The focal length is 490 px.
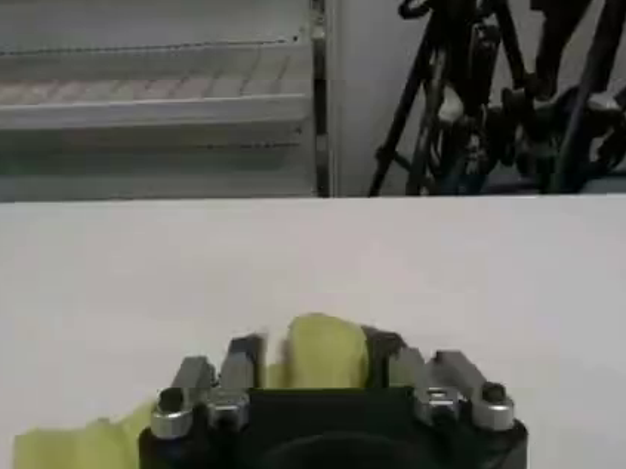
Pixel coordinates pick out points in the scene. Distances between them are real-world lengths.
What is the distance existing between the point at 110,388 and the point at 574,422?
0.604 ft

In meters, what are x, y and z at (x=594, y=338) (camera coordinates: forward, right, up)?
(0.217, 0.124, -0.046)

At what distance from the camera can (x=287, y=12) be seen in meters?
1.049

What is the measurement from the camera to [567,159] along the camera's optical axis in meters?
0.879

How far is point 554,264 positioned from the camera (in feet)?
0.867

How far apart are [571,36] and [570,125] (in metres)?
0.164

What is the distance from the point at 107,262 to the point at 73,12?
1.014 m

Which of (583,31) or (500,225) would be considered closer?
(500,225)

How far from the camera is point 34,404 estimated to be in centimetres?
19.7

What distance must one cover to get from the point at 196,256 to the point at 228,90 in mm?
585

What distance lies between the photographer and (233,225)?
0.315 m

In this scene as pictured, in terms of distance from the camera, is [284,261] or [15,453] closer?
[15,453]

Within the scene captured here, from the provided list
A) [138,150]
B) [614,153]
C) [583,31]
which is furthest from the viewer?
[138,150]

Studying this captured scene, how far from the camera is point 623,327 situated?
222mm

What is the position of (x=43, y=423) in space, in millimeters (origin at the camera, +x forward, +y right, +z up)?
(189, -106, -75)

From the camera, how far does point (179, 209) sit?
0.336 m

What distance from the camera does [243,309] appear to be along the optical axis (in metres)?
0.243
